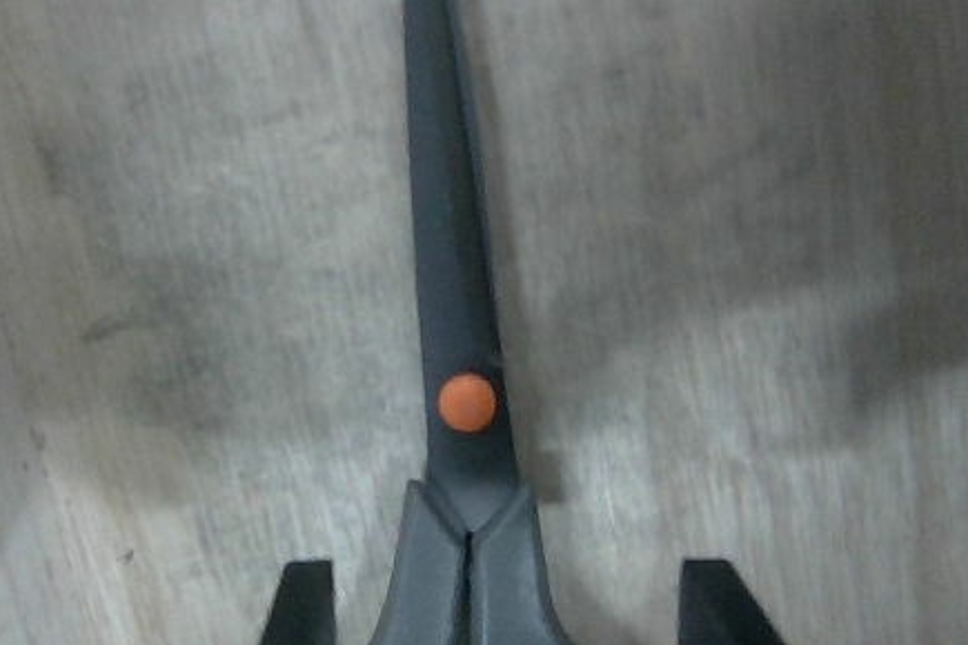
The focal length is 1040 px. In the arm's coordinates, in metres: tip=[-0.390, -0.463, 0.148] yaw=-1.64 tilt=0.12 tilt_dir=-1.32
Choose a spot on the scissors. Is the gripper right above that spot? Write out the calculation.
Scissors: pixel (461, 488)
Where the gripper would land: (490, 548)
Error right in the image ≈ -0.005 m
Error up in the image ≈ 0.010 m
Image right, in the arm's axes = (cos(yaw), sin(yaw)) = (cos(-1.64), sin(-1.64)) = (-0.069, -0.998)
Image up, in the arm's axes = (-sin(yaw), cos(yaw)) = (0.998, -0.069)
Move = error right · image right + error up · image up = -0.005 · (-0.069, -0.998) + 0.010 · (0.998, -0.069) = (0.010, 0.004) m
New position = tip + move = (-0.390, -0.463) + (0.010, 0.004) = (-0.380, -0.459) m
Distance to move = √(0.010² + 0.004²) = 0.011 m
Lined up (within 0.02 m)? 0.011 < 0.02, so yes
